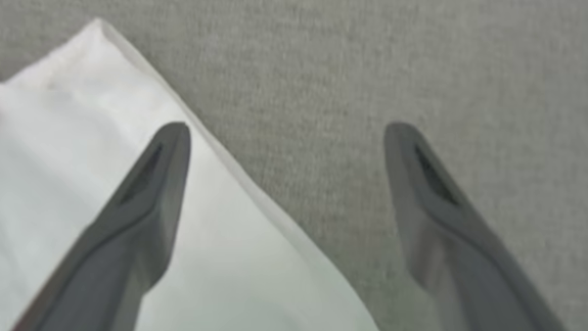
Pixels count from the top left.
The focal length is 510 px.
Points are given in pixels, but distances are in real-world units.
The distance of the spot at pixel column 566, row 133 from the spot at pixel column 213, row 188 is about 0.13 meters.
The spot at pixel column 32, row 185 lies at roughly 0.14 meters from the camera.
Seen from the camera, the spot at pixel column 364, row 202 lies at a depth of 0.16 meters.
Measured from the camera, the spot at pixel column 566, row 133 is 0.18 meters away.
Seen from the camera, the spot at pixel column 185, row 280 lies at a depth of 0.15 meters.
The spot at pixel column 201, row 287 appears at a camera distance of 0.15 meters.
